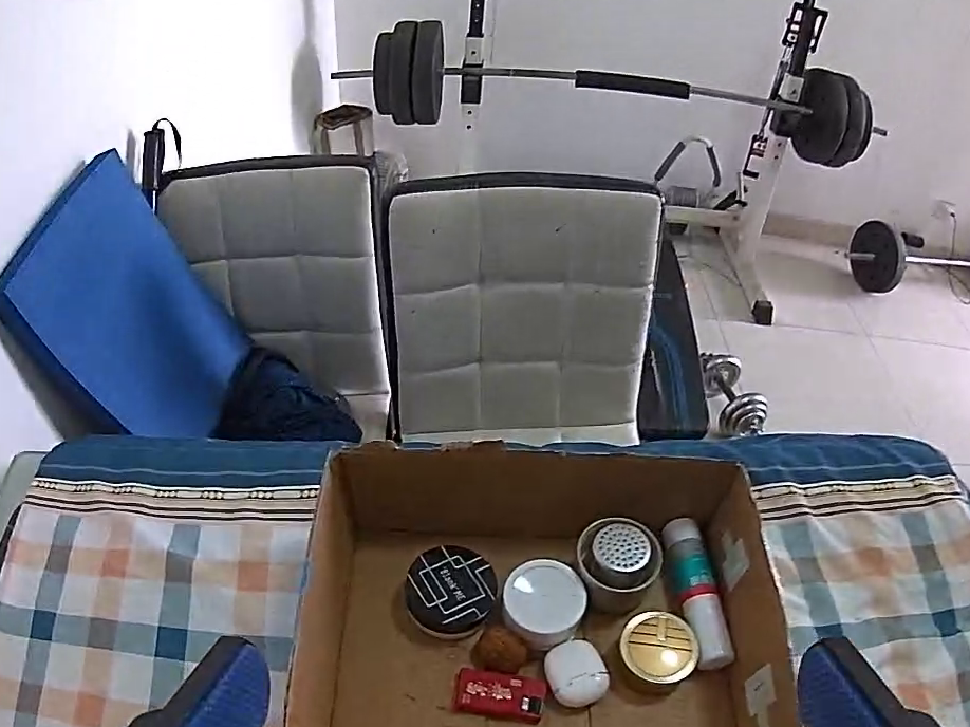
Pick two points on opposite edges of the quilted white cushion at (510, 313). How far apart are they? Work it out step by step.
Real size ≈ 37.1 cm
Edge pixels: (392, 311), (648, 316)
Size in pixels = √((648 − 392)² + (316 − 311)²) = 256 px
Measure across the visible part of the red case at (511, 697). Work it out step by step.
Real size ≈ 7.0 cm
Edge pixels: (454, 687), (545, 704)
Size in pixels = √((545 − 454)² + (704 − 687)²) = 93 px
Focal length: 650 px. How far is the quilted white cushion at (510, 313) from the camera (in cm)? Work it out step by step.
Depth = focal length × real size ÷ size in pixels = 650 × 37.1 ÷ 256 = 94.2 cm
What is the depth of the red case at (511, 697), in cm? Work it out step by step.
Depth = focal length × real size ÷ size in pixels = 650 × 7.0 ÷ 93 = 48.9 cm
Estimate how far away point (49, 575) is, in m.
0.488
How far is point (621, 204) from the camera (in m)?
0.824
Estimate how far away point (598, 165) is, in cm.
211.5
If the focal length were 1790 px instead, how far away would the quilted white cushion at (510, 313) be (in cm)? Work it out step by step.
Depth = focal length × real size ÷ size in pixels = 1790 × 37.1 ÷ 256 = 259.4 cm
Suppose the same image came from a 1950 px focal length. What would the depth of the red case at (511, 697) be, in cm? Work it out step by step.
Depth = focal length × real size ÷ size in pixels = 1950 × 7.0 ÷ 93 = 146.8 cm
